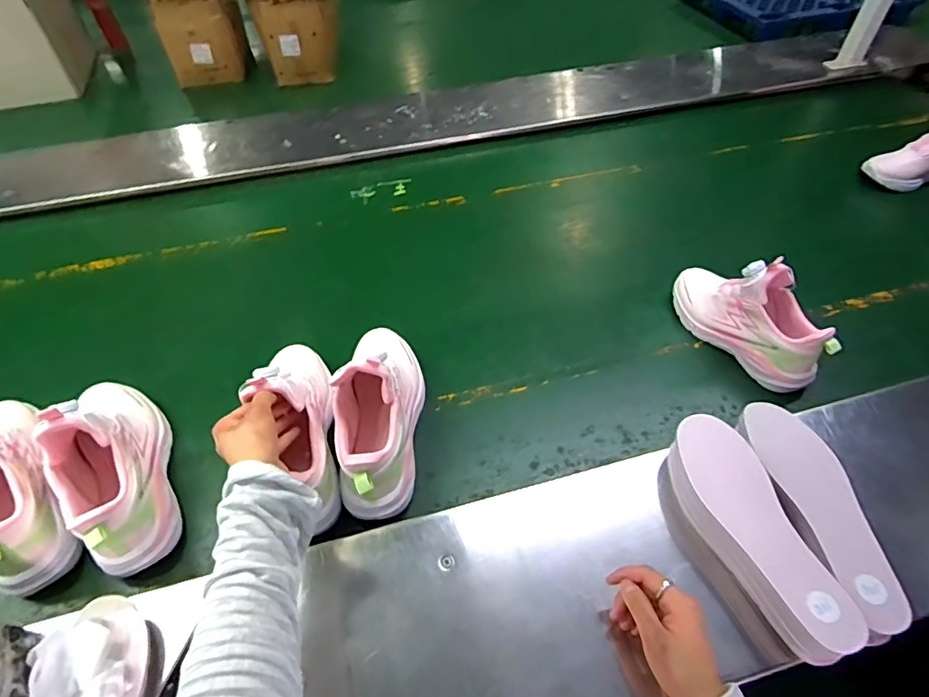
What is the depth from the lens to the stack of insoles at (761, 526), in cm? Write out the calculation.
Opposite edges: (680, 422), (839, 660)
Actual span across the line of sight: about 29.9 cm
Span in the image = sqrt((839 - 680)^2 + (660 - 422)^2) = 286 px
Focal length: about 520 px
Depth = focal length * actual span / span in the image = 520 * 29.9 / 286 = 54.4 cm
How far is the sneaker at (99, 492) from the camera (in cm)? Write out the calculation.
Opposite edges: (85, 390), (156, 563)
Actual span across the line of sight: about 22.0 cm
Span in the image = sqrt((156 - 85)^2 + (563 - 390)^2) = 187 px
Depth = focal length * actual span / span in the image = 520 * 22.0 / 187 = 61.2 cm
